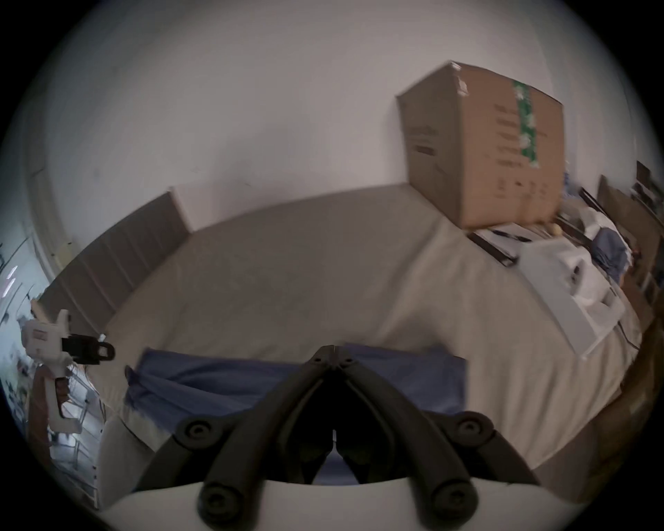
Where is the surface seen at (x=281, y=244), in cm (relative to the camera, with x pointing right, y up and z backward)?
(-17.4, 7.4, -66.7)

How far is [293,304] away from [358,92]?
40.75 inches

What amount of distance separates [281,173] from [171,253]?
858 millimetres

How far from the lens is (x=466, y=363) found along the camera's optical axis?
0.22m

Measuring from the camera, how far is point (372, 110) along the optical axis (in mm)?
792

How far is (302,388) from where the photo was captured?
0.06 m

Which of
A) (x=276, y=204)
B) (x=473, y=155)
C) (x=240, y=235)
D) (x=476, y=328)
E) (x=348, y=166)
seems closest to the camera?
(x=476, y=328)

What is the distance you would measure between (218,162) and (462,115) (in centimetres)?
121.2

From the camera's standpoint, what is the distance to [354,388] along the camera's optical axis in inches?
2.57

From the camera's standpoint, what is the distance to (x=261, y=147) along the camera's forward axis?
916mm

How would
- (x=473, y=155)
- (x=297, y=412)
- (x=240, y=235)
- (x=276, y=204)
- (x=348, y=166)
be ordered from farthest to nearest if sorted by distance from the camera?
(x=276, y=204) > (x=348, y=166) > (x=240, y=235) > (x=473, y=155) > (x=297, y=412)

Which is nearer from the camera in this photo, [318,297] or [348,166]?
[318,297]

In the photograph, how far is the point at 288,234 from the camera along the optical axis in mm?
718

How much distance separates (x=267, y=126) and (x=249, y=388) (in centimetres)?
113.4

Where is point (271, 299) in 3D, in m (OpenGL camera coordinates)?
(-0.142, -0.079, -0.442)

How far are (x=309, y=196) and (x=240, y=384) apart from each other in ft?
3.31

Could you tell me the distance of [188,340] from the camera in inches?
14.66

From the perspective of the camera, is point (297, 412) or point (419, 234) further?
point (419, 234)

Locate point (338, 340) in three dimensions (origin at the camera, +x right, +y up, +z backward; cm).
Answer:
(1.1, -12.7, -31.9)

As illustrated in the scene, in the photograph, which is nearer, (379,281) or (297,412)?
(297,412)

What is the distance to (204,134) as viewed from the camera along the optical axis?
0.84m

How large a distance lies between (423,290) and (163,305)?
80.5cm

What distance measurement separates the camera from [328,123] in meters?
0.84
